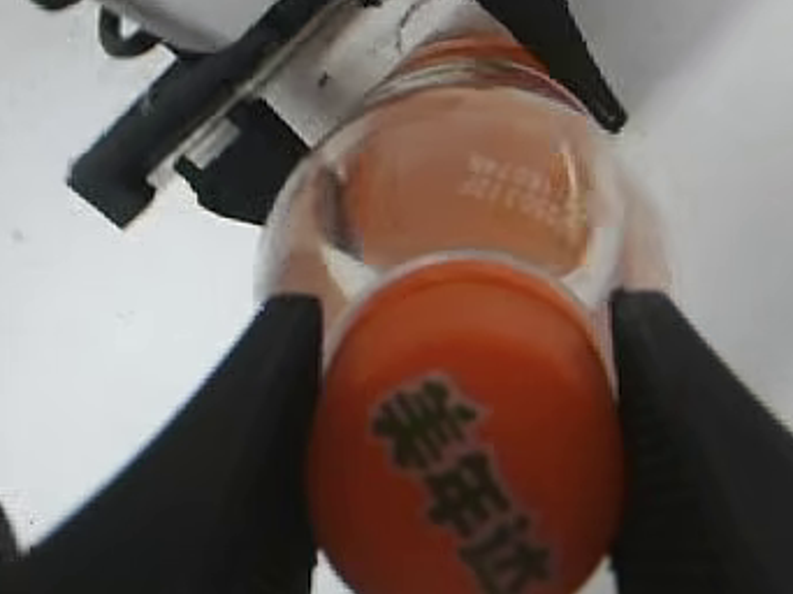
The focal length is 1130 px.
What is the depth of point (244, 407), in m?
0.093
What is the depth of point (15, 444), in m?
0.346
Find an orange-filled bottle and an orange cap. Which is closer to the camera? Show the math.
Orange-filled bottle: pixel (467, 223), depth ~ 12.8 cm
Orange cap: pixel (467, 462), depth ~ 9.7 cm
Compare the depths: 9.7 < 12.8
Closer: orange cap
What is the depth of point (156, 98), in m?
0.265
